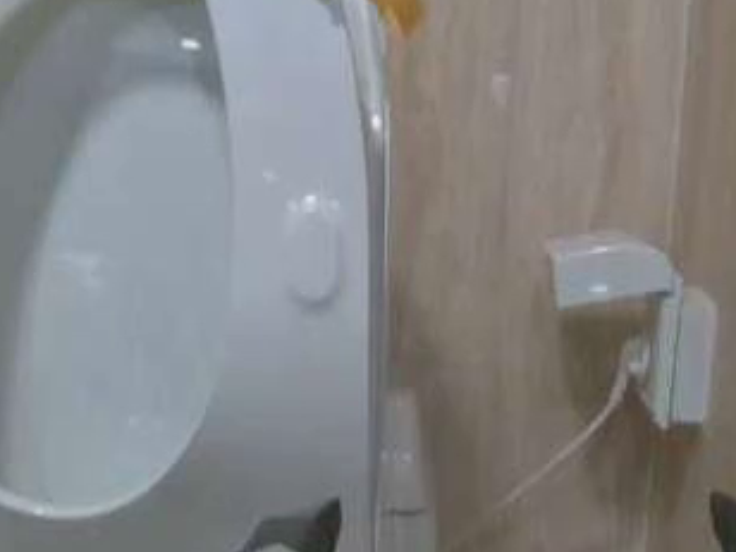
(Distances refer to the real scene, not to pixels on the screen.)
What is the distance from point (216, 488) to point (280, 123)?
0.538ft

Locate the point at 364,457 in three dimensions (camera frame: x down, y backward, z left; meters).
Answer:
(0.079, -0.454, 0.000)

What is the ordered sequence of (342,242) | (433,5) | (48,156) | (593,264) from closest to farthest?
(342,242) → (48,156) → (593,264) → (433,5)

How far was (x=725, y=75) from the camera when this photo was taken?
687 mm

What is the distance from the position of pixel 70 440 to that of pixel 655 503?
22.98 inches

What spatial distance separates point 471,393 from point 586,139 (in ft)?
0.80

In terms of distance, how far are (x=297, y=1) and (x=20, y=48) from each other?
0.647ft

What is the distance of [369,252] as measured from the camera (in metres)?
0.45

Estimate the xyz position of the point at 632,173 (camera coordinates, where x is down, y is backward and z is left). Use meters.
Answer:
(-0.085, -0.816, -0.290)

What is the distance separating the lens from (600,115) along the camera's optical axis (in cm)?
81.3

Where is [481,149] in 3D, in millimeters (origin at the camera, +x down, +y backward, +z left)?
(-103, -828, -124)

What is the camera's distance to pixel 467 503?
2.842 feet

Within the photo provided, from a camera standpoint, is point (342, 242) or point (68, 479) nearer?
point (342, 242)

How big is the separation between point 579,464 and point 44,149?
1.915 ft

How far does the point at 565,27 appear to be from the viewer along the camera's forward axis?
2.643 ft

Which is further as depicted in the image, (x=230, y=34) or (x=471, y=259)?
(x=471, y=259)

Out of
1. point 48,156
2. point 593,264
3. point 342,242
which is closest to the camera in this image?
point 342,242

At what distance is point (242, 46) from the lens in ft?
1.49

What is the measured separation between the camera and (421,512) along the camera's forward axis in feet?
2.00

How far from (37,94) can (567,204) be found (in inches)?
20.21

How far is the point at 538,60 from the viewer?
81.2cm

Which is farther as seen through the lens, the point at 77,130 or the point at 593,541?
the point at 593,541

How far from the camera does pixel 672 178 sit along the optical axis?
31.92 inches
